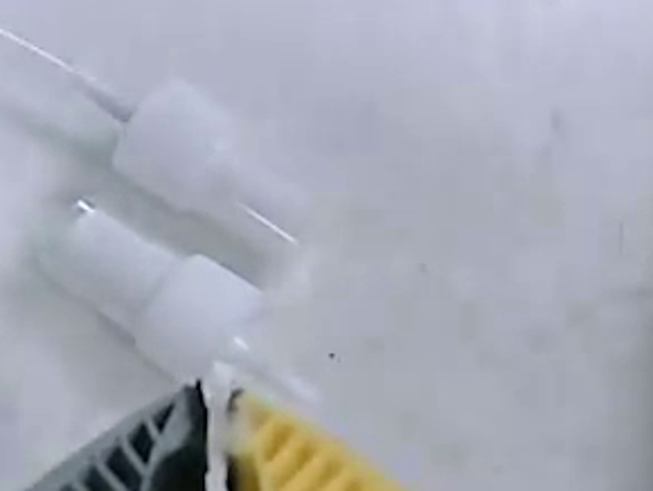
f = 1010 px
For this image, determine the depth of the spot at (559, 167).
23.8 cm.
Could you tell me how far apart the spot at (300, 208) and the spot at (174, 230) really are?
2.8 cm.
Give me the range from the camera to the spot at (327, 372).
20.9 cm.
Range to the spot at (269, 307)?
21.5 cm.
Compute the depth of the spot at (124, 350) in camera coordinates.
20.8 cm.
